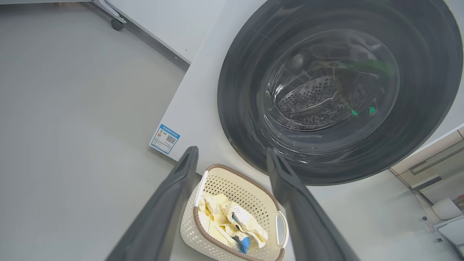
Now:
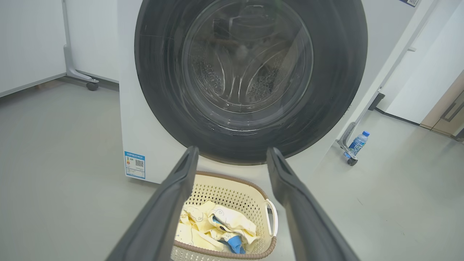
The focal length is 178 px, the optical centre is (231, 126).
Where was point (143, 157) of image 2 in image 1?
[177, 136]
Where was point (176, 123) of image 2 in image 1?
[234, 121]
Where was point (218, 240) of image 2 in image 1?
[232, 236]
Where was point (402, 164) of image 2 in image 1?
[368, 200]
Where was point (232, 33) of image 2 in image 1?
[328, 61]
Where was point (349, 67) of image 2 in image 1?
[414, 138]
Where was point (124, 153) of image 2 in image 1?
[160, 125]
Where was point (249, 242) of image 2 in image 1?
[260, 246]
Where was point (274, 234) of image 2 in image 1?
[284, 246]
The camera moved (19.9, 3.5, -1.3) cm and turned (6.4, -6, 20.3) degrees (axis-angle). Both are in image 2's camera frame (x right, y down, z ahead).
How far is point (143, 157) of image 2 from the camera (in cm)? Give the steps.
In image 1: (177, 136)
Lens distortion: small
With the camera's turn undone = (177, 136) rotated by (-6.4, 6, -20.3) degrees = (206, 170)
Parallax in x = 206 - 143 = 63 px
Pixels from centre = 206 - 231 = -25 px
Depth = (focal length * move right - pixels from centre * move ahead) / parallax = (178 * 19.9 - (-25) * (-1.3)) / 63 = (3542.2 - 32.5) / 63 = 3509.7 / 63 = 55.7 cm
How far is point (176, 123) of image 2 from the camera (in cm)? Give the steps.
In image 1: (234, 121)
Lens distortion: small
With the camera's turn undone = (234, 121) rotated by (-6.4, 6, -20.3) degrees = (254, 137)
Parallax in x = 254 - 176 = 78 px
Pixels from centre = 254 - 231 = 23 px
Depth = (focal length * move right - pixels from centre * move ahead) / parallax = (178 * 19.9 - 23 * (-1.3)) / 78 = (3542.2 - (-29.9)) / 78 = 3572.1 / 78 = 45.8 cm
